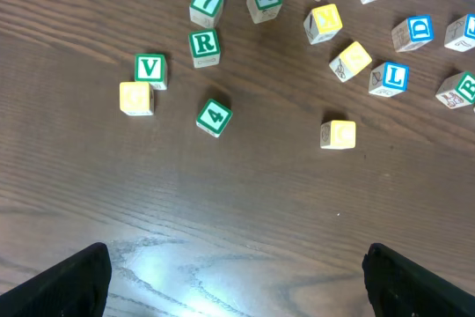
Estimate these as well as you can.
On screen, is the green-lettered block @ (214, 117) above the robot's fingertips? yes
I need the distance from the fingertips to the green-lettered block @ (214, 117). 0.23 m
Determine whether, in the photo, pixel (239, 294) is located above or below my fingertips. below
